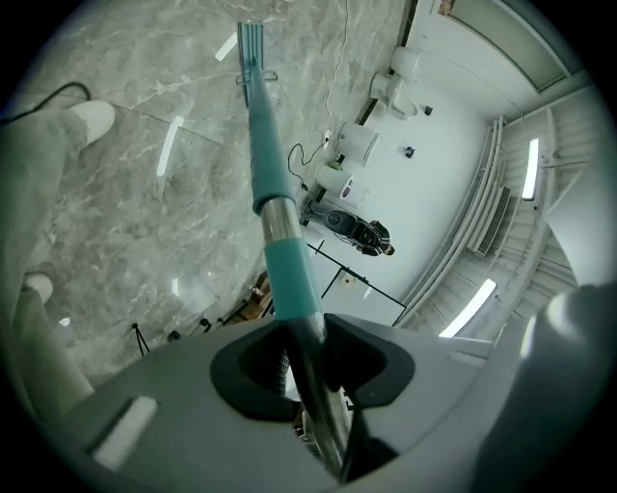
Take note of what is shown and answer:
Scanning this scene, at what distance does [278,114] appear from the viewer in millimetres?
610

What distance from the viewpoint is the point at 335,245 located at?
2628 mm

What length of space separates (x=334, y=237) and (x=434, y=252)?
1.995 metres

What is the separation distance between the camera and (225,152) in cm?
50.7

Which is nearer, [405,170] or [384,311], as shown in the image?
[384,311]

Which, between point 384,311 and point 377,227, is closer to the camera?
point 384,311

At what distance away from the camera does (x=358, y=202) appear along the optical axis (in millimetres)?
2101

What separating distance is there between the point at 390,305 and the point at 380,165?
2210 millimetres

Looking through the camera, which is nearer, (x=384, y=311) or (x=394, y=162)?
(x=384, y=311)

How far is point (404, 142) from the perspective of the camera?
1.960 meters

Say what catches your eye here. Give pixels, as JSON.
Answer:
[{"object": "plain white wall", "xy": [438, 125]}]

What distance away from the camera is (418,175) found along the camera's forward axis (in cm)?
205.1

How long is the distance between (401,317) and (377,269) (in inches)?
43.34

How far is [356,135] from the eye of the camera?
60.33 inches

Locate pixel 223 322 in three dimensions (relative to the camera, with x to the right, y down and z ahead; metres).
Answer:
(-0.954, 0.866, 1.391)

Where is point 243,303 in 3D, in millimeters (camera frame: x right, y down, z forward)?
(-922, 838, 1898)

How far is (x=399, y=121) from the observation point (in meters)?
1.871

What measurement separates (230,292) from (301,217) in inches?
59.13
